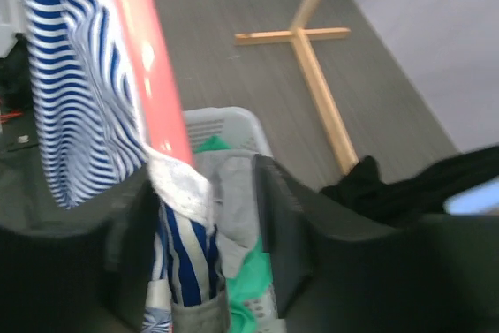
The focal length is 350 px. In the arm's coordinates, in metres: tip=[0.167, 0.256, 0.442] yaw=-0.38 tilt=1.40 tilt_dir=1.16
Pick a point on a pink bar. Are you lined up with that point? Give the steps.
Pink bar: at (142, 34)
Going straight down, the gripper lands at: (167, 274)
Gap right in the image ≈ -0.030 m
Gap up in the image ≈ 0.013 m
Image right, in the arm's axes = (cos(yaw), sin(yaw)) = (cos(-0.38), sin(-0.38)) = (0.929, -0.371)
Image up, in the arm's axes = (-sin(yaw), cos(yaw)) = (0.371, 0.929)
Move = gap right · image right + gap up · image up = -0.030 · (0.929, -0.371) + 0.013 · (0.371, 0.929) = (-0.023, 0.023) m
Target = tip + move = (0.167, 0.256) + (-0.023, 0.023) = (0.144, 0.279) m
Length of the move = √((-0.023)² + 0.023²) = 0.033 m
Lined up (within 0.02 m)? 0.033 ≥ 0.02, so no
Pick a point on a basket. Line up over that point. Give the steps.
Basket: at (237, 125)
Going straight down, the gripper lands at: (167, 274)
Gap right in the image ≈ 0.090 m
Gap up in the image ≈ 0.211 m
Image right, in the arm's axes = (cos(yaw), sin(yaw)) = (cos(-0.38), sin(-0.38)) = (0.929, -0.371)
Image up, in the arm's axes = (-sin(yaw), cos(yaw)) = (0.371, 0.929)
Move = gap right · image right + gap up · image up = 0.090 · (0.929, -0.371) + 0.211 · (0.371, 0.929) = (0.162, 0.163) m
Target = tip + move = (0.167, 0.256) + (0.162, 0.163) = (0.329, 0.419) m
Length of the move = √(0.162² + 0.163²) = 0.230 m
Lined up before moving (within 0.02 m)? 0.230 ≥ 0.02, so no
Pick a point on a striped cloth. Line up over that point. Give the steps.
Striped cloth: at (58, 31)
Going straight down, the gripper lands at: (167, 274)
Gap right in the image ≈ -0.079 m
Gap up in the image ≈ 0.066 m
Image right, in the arm's axes = (cos(yaw), sin(yaw)) = (cos(-0.38), sin(-0.38)) = (0.929, -0.371)
Image up, in the arm's axes = (-sin(yaw), cos(yaw)) = (0.371, 0.929)
Move = gap right · image right + gap up · image up = -0.079 · (0.929, -0.371) + 0.066 · (0.371, 0.929) = (-0.049, 0.091) m
Target = tip + move = (0.167, 0.256) + (-0.049, 0.091) = (0.118, 0.347) m
Length of the move = √((-0.049)² + 0.091²) = 0.103 m
Lined up before moving (within 0.02 m)? 0.103 ≥ 0.02, so no
